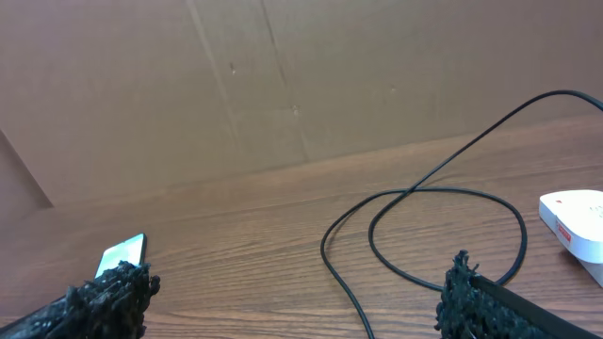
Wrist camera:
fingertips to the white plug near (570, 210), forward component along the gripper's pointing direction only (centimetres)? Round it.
~18cm

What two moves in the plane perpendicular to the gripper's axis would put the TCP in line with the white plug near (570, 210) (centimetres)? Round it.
right by 26cm, down by 9cm

